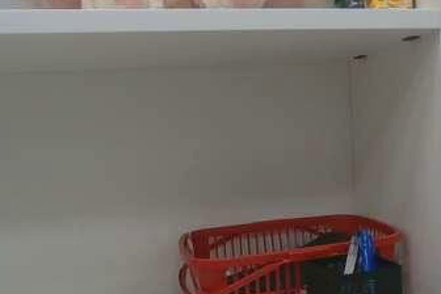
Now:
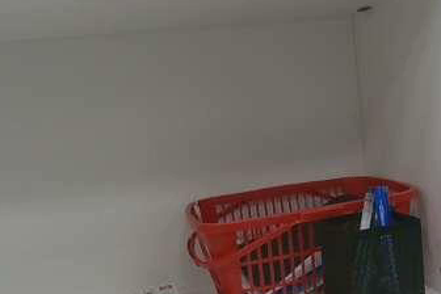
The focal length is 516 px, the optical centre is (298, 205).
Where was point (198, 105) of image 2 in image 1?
[197, 140]
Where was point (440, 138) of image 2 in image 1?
[425, 187]
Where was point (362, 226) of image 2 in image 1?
[346, 270]
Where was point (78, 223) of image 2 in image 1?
[74, 248]
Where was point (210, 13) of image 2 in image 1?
[213, 57]
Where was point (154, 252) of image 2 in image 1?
[146, 279]
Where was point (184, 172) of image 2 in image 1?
[179, 203]
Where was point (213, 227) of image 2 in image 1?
[204, 263]
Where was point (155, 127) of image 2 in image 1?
[154, 160]
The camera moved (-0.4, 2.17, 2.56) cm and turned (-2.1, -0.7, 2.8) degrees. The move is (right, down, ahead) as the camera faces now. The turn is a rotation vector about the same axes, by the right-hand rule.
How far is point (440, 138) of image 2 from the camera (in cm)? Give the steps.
Match in image 1: (425, 187)
Lens distortion: small
With the camera's turn undone = (425, 187) rotated by (2.1, 0.7, -2.8) degrees = (430, 162)
Shift in y = 162 - 138 = 24 px
Pixels from centre = 162 - 205 = -43 px
Depth = (focal length * move down - pixels from centre * move ahead) / shift = (516 * 2.17 - (-43) * 2.56) / 24 = (1119.72 - (-110.08)) / 24 = 1229.8 / 24 = 51.2 cm
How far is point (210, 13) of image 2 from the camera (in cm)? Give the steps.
Match in image 1: (213, 57)
Lens distortion: small
With the camera's turn undone = (213, 57) rotated by (2.1, 0.7, -2.8) degrees = (211, 41)
Shift in y = 41 - 13 = 28 px
Pixels from centre = 41 - 205 = -164 px
Depth = (focal length * move down - pixels from centre * move ahead) / shift = (516 * 2.17 - (-164) * 2.56) / 28 = (1119.72 - (-419.84)) / 28 = 1539.56 / 28 = 55.0 cm
